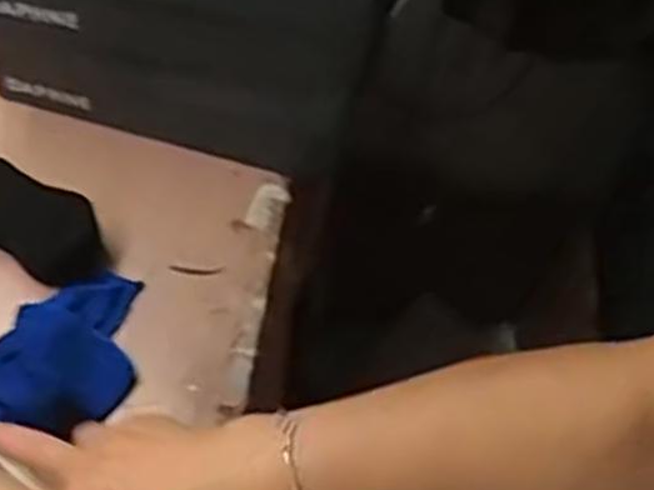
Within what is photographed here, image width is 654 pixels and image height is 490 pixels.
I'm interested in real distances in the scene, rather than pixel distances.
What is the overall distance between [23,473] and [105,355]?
0.141 m

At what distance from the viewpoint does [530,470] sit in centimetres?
44.8

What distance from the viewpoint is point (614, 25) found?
39.56 inches

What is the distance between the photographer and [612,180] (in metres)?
1.124

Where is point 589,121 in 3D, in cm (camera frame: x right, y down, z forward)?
(27.4, -12.9, 107.5)

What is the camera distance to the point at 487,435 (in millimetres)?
448

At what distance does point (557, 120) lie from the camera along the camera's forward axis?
1081mm

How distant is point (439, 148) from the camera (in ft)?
3.657

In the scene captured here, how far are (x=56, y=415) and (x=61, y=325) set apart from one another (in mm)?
88

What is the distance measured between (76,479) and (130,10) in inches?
13.89

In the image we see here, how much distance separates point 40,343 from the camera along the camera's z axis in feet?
2.072

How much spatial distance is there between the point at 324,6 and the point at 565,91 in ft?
1.554

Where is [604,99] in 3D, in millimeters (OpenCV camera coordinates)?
(284, -149, 1056)

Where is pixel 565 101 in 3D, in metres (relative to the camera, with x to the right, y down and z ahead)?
(0.246, -0.149, 1.063)

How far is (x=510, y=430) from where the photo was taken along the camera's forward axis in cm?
44.6

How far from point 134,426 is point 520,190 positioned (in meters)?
0.744

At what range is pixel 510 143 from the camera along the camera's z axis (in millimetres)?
1104
